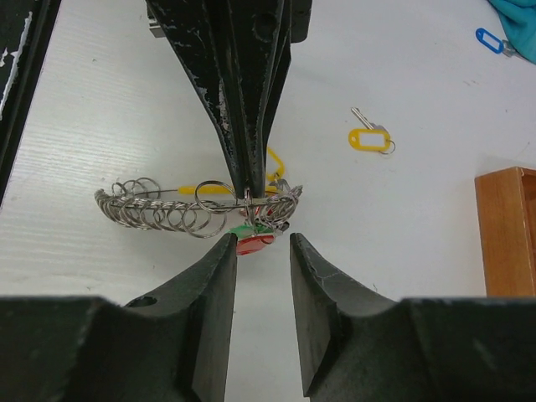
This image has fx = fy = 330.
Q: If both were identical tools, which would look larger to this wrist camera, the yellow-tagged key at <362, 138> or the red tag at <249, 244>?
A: The red tag.
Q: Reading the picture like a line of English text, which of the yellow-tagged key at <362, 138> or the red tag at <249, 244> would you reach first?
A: The red tag.
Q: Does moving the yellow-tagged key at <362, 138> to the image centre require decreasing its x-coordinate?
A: Yes.
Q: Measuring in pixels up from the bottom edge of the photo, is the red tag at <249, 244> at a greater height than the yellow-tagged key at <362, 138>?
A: No.
